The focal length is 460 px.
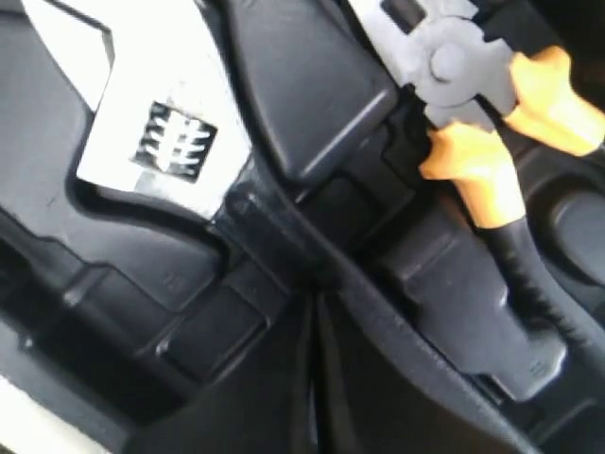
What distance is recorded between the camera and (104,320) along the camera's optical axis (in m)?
0.127

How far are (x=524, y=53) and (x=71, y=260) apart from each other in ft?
0.420

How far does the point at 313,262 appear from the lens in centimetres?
11.8

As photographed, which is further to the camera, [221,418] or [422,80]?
[422,80]

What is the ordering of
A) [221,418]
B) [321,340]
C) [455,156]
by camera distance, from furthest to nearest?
1. [455,156]
2. [321,340]
3. [221,418]

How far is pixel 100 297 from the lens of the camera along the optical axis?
0.416 feet

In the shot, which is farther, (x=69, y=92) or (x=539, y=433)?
(x=539, y=433)

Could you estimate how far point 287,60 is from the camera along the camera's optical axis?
10.4cm

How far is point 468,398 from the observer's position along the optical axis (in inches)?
5.05

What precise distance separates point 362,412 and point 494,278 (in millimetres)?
71

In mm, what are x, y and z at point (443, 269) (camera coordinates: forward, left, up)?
(121, -37, -16)

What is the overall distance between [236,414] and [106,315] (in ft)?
0.256

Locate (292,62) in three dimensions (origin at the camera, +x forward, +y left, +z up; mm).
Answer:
(104, 2, 32)

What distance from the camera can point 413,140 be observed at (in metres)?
0.127

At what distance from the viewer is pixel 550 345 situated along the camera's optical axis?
128mm

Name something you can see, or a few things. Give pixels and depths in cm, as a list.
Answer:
- orange-handled pliers (468, 156): 11.7 cm

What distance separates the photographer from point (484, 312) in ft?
0.403
